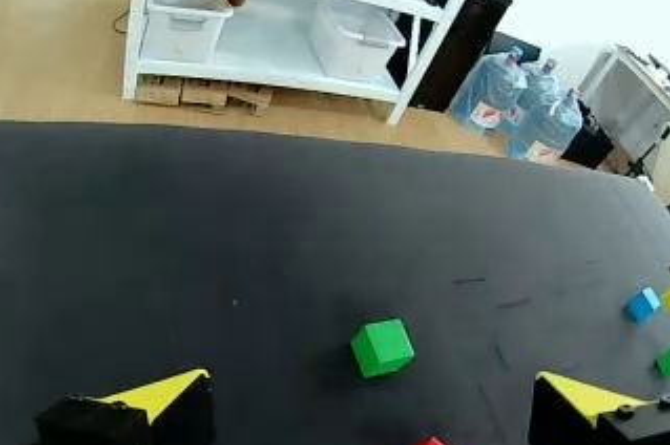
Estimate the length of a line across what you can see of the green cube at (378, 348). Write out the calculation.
True size ~ 4.0 cm
Opposite edges: (355, 357), (408, 337)
Size in the image = sqrt((408 - 355)**2 + (357 - 337)**2) = 57 px
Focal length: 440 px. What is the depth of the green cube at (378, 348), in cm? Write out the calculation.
Depth = focal length * true size / size in the image = 440 * 4.0 / 57 = 30.9 cm
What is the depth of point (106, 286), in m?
0.264
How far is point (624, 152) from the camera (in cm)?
293.7
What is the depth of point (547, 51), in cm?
241.0
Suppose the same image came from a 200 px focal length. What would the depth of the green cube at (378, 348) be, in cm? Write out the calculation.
Depth = focal length * true size / size in the image = 200 * 4.0 / 57 = 14.0 cm
